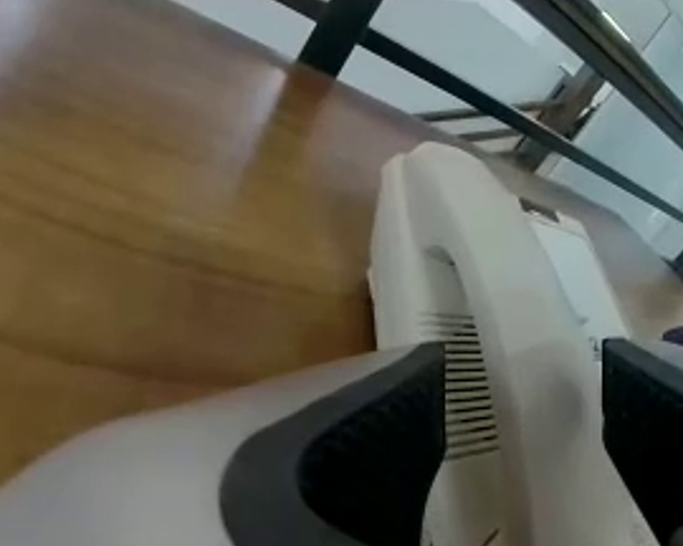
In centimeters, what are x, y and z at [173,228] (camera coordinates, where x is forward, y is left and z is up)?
(19.5, 8.0, 1.8)

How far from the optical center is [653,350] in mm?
84

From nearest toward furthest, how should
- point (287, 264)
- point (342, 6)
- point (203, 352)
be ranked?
point (203, 352) → point (287, 264) → point (342, 6)

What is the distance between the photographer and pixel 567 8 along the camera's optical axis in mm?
412

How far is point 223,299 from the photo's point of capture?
7.14 inches

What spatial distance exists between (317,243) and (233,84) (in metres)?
0.182

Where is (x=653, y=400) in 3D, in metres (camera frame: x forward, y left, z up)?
(0.074, -0.071, -0.037)

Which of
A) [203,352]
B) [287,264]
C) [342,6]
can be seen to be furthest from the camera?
[342,6]

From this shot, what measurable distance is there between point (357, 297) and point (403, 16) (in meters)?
2.078

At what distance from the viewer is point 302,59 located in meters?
0.489

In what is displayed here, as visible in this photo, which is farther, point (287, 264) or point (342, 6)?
point (342, 6)

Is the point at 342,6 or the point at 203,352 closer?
the point at 203,352

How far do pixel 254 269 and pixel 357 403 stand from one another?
118 millimetres

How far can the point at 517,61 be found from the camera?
208.1 cm

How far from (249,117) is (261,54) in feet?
0.485

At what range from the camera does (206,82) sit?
0.302 meters

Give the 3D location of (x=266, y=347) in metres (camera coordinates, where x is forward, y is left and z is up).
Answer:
(0.174, 0.031, -0.030)

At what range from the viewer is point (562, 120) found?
222.0 centimetres

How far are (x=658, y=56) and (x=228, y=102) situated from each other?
558.3 cm

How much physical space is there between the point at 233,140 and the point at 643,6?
5269 mm

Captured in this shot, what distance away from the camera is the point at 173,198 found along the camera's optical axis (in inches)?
8.17

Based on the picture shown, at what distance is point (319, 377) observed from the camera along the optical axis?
10.8 cm
